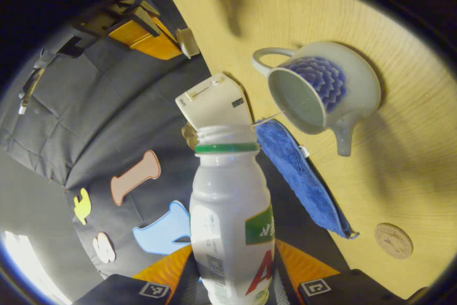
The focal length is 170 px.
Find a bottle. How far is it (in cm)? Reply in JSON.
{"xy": [229, 203], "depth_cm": 8.3}
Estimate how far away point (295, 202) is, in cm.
51.0
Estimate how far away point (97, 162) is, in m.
0.756
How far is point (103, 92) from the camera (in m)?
0.673
